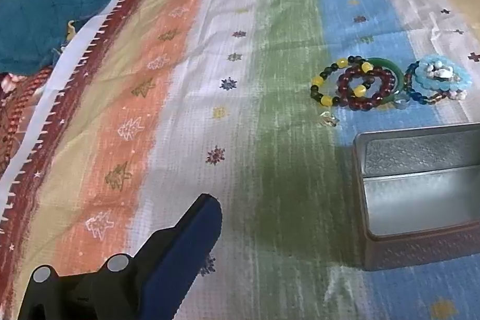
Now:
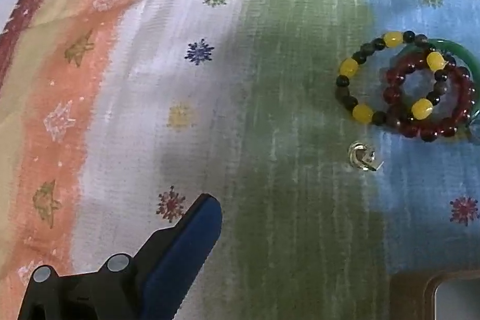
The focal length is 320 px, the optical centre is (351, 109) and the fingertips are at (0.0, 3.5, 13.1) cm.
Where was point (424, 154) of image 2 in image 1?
[366, 117]
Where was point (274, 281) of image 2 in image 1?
[278, 184]
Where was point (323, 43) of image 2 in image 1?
[301, 71]
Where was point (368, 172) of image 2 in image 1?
[332, 127]
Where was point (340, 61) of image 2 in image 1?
[312, 78]
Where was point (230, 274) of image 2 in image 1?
[251, 182]
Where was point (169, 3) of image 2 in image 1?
[205, 61]
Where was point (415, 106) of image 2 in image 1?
[356, 89]
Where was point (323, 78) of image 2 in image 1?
[303, 88]
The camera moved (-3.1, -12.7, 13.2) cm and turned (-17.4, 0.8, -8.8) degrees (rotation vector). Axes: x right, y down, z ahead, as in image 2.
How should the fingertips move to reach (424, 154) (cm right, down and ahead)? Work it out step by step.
Match in image 1: (366, 117)
Lens distortion: small
Without the rotation = (366, 117) rotated by (17.4, -0.8, 8.8) degrees = (368, 20)
Parallax in y = 20 - 154 = -134 px
Pixels from centre = 20 - 109 = -89 px
Depth = (focal length * move down - pixels from centre * move ahead) / parallax = (320 * (-12.7) - (-89) * 13.2) / (-134) = (-4064 - (-1174.8)) / (-134) = -2889.2 / (-134) = 21.6 cm
Right of the camera ~ 5.0 cm
Down from the camera ~ 3.2 cm
From the fingertips = (right, down, depth) - fingertips = (5.0, 3.2, 21.6) - (0.0, 3.5, 13.1) = (5.0, -0.3, 8.5) cm
If I closed now, would that point be between the fingertips? no
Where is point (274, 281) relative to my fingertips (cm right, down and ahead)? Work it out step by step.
Match in image 1: (278, 184)
Lens distortion: too large to triangulate
Estimated depth ~ 16.0 cm
Right of the camera ~ -4.4 cm
Down from the camera ~ 9.8 cm
From the fingertips = (right, down, depth) - fingertips = (-4.4, 9.8, 16.0) - (0.0, 3.5, 13.1) = (-4.4, 6.3, 2.9) cm
If I closed now, would that point be between the fingertips? no
